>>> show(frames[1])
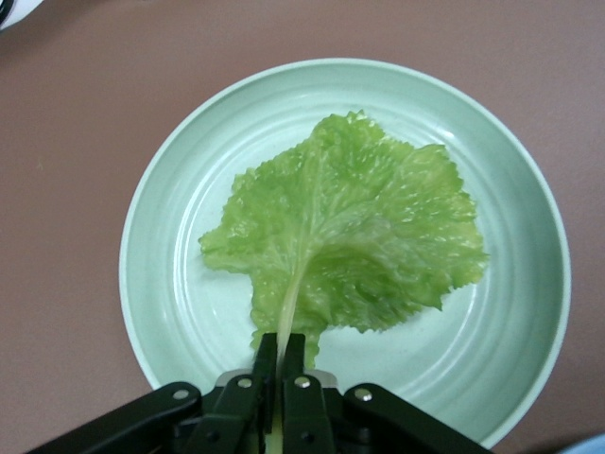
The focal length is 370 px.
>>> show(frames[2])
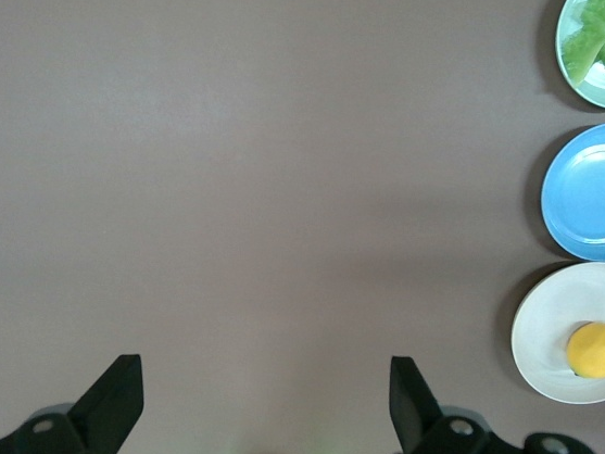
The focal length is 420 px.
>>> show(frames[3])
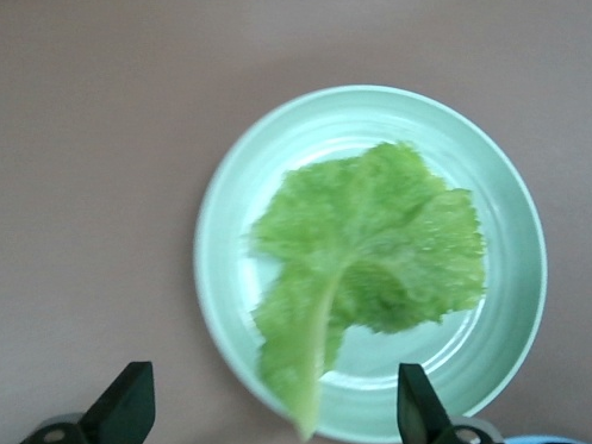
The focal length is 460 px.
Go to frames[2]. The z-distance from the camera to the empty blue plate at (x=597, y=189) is 24.0 inches.
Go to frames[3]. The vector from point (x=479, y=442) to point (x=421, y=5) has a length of 11.9 inches.
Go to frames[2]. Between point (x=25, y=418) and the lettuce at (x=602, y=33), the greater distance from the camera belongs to point (x=25, y=418).
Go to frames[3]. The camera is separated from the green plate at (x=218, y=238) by 9.9 inches.
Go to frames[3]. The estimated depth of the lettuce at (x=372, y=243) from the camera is 10.1 inches.
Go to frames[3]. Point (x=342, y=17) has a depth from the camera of 12.3 inches.
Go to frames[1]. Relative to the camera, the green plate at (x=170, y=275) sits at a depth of 6.9 inches.
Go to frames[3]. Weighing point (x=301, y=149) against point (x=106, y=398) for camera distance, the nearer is point (x=106, y=398).
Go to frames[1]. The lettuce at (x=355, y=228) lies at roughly 6.5 inches from the camera.
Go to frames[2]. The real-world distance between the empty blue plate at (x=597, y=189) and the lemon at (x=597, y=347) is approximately 8.9 inches.
